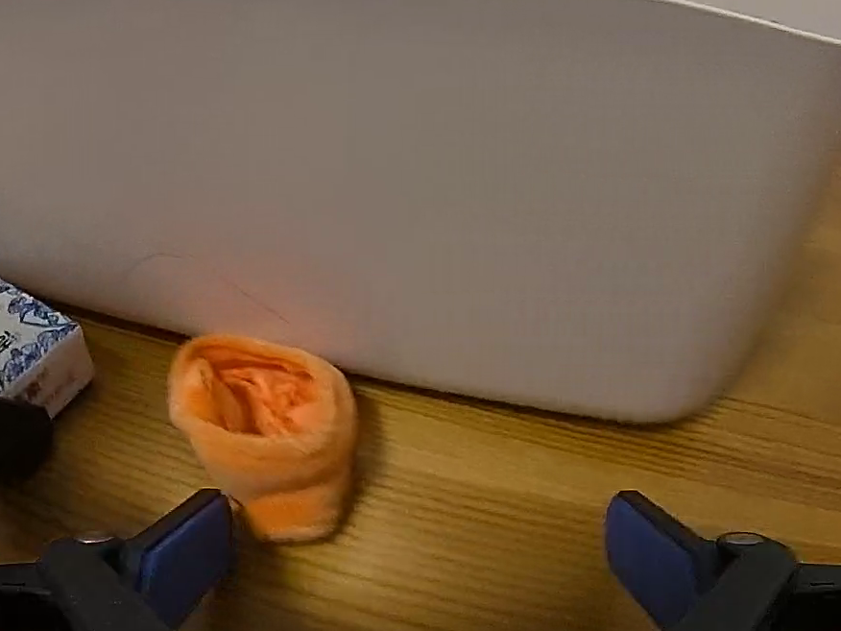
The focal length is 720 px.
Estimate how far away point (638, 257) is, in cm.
13.6
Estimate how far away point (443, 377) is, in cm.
17.5
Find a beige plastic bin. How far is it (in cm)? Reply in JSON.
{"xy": [445, 122], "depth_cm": 12.2}
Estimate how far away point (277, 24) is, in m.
0.114
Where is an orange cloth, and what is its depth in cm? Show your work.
Position in the image: (270, 417)
Edge pixels: (183, 429), (353, 450)
Span in pixels = √((353 − 183)² + (450 − 429)²) = 171 px
Real span ≈ 3.7 cm
Depth = focal length × real span / span in pixels = 720 × 3.7 / 171 = 15.6 cm
